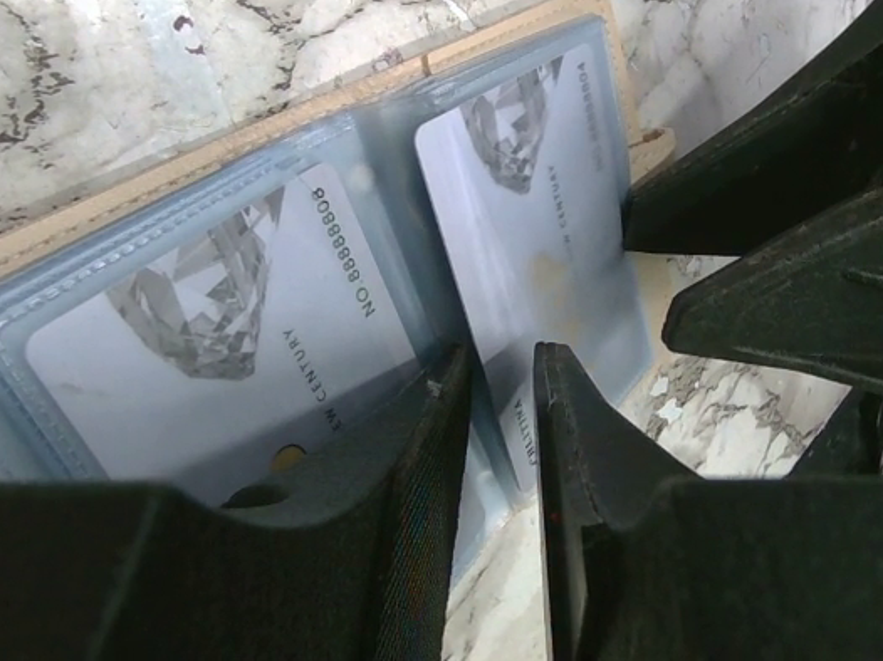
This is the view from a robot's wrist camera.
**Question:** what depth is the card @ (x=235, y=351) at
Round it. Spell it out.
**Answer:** Four inches.

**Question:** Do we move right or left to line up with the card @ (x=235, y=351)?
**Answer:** Left.

